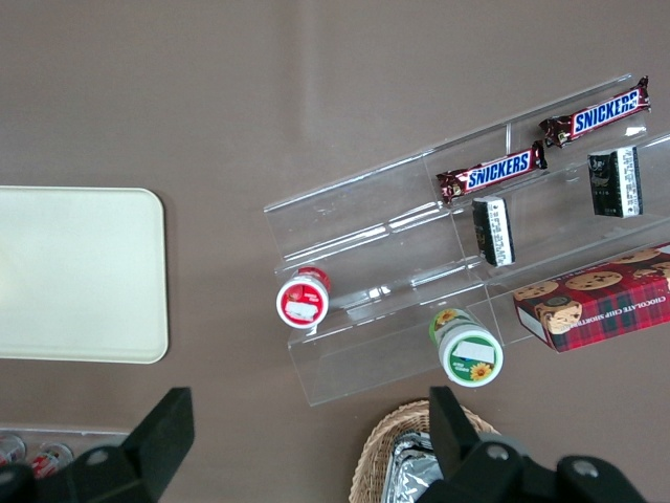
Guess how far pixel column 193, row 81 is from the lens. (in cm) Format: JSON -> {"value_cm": 56.2}
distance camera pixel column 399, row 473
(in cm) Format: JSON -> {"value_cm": 52.8}
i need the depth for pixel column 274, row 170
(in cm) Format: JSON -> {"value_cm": 57.0}
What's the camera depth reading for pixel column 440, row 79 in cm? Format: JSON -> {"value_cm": 54.1}
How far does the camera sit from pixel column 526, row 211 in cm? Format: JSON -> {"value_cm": 55.7}
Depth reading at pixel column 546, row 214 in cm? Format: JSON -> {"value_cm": 55.7}
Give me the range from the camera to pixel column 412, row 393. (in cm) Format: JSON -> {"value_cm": 60.3}
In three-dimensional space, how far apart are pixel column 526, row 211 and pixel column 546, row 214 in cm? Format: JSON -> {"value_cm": 2.8}
